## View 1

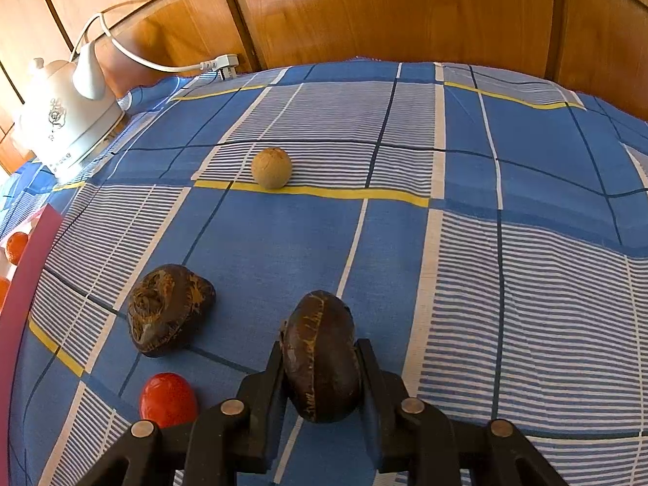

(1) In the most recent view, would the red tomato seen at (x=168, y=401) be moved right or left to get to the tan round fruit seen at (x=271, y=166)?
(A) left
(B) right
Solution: (B)
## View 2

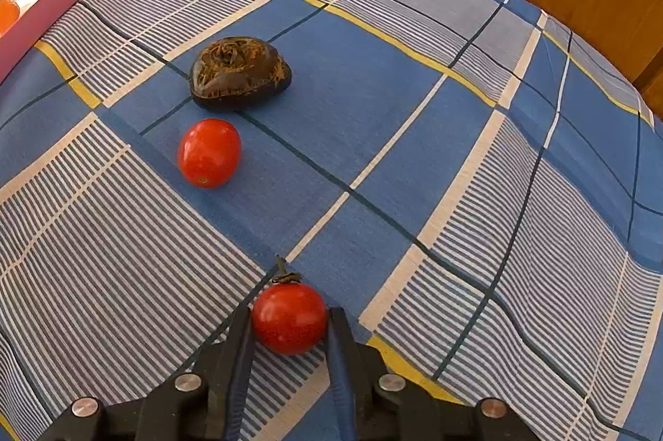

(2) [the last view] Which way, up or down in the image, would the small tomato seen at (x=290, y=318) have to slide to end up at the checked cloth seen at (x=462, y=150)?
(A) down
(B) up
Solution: (B)
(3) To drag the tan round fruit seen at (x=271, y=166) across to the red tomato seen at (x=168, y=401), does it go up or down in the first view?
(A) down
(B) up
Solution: (A)
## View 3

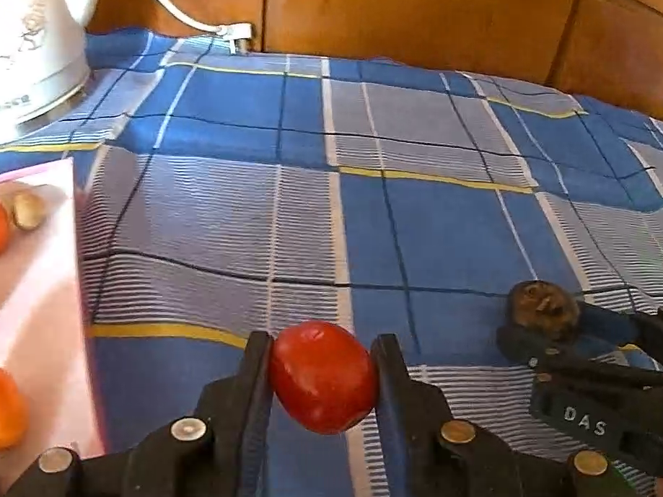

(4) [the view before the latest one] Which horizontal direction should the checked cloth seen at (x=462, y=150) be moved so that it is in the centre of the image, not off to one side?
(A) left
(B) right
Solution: (A)
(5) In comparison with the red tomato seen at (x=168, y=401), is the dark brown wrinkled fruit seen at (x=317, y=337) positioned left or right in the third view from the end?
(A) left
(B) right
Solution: (B)
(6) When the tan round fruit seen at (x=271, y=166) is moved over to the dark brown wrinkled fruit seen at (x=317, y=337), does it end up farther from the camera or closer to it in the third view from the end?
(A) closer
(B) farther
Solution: (A)
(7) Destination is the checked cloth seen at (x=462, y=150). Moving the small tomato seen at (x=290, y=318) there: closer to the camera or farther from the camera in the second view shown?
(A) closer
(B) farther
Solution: (B)
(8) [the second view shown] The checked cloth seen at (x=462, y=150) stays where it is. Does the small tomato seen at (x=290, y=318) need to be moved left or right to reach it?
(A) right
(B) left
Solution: (A)
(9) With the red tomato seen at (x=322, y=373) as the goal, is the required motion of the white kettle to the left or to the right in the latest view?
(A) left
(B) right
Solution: (B)
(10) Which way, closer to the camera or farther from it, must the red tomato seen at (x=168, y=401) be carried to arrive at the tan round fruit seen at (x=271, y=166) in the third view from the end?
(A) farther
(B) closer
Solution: (A)
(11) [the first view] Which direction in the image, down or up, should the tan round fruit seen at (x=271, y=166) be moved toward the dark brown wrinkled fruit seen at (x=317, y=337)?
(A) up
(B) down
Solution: (B)
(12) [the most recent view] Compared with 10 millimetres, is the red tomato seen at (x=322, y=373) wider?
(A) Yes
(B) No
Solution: (A)
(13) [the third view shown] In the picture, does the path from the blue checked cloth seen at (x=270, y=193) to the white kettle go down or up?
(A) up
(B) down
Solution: (A)
